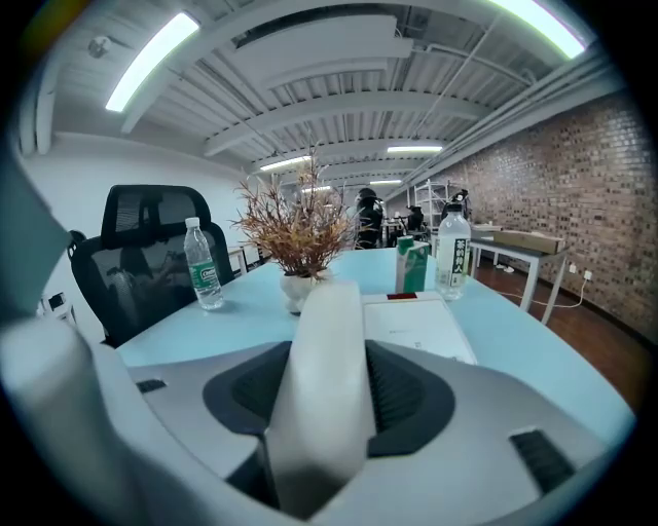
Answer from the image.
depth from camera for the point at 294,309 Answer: The point at 294,309 sits about 299 mm away.
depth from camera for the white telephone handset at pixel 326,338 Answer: The white telephone handset at pixel 326,338 sits about 109 mm away.
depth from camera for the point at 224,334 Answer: The point at 224,334 sits about 246 mm away.
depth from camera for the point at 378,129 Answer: The point at 378,129 sits about 2642 mm away.
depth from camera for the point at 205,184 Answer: The point at 205,184 sits about 2330 mm away.
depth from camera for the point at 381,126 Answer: The point at 381,126 sits about 2519 mm away.
